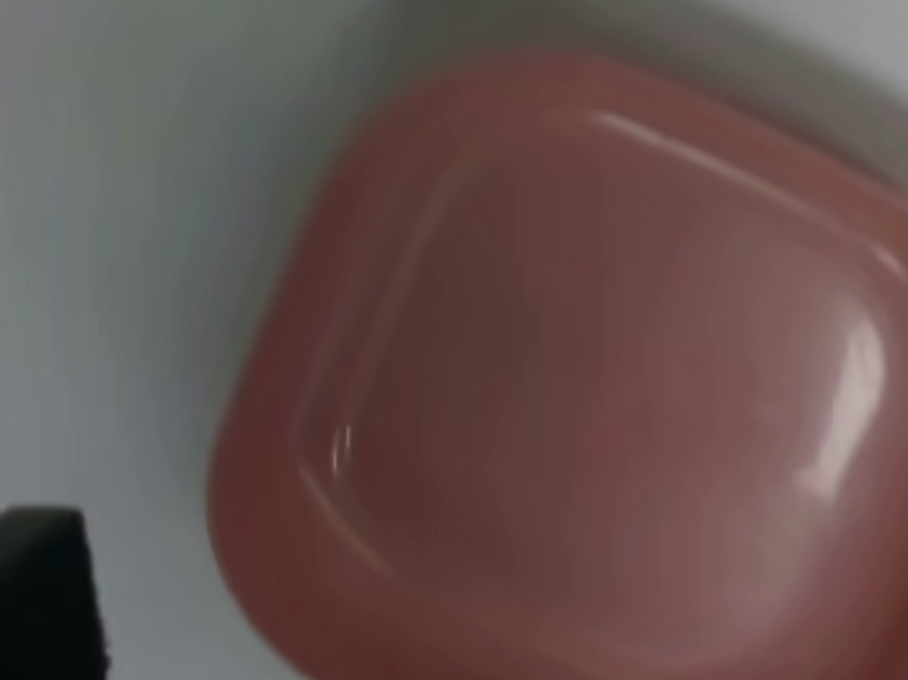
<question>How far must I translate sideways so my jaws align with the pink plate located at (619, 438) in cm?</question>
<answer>1.2cm left</answer>
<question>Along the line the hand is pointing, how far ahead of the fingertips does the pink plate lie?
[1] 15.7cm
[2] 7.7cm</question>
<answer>1</answer>
